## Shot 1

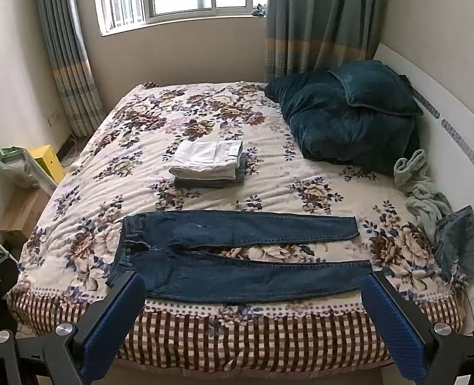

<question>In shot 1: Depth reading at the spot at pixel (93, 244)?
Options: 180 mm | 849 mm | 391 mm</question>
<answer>849 mm</answer>
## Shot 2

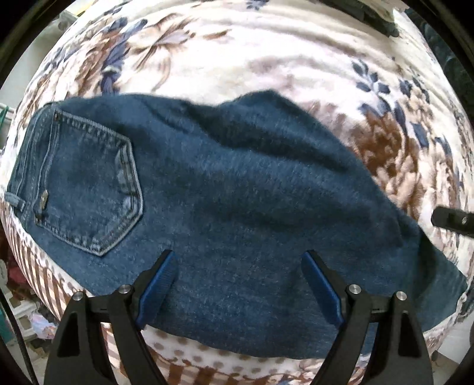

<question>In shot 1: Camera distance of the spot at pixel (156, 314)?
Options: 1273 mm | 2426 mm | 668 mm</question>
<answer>668 mm</answer>
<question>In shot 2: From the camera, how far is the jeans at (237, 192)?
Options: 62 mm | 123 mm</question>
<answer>123 mm</answer>
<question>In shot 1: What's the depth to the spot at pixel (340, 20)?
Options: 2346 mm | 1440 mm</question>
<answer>1440 mm</answer>
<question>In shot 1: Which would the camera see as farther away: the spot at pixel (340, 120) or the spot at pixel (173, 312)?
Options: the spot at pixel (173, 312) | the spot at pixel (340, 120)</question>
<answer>the spot at pixel (340, 120)</answer>
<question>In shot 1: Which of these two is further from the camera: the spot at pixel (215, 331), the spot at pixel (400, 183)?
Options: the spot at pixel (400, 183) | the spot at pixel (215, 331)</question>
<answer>the spot at pixel (400, 183)</answer>
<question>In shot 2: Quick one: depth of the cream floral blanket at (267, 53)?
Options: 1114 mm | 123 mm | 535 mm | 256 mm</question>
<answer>123 mm</answer>
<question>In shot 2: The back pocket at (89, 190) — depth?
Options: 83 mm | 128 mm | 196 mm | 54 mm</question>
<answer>128 mm</answer>
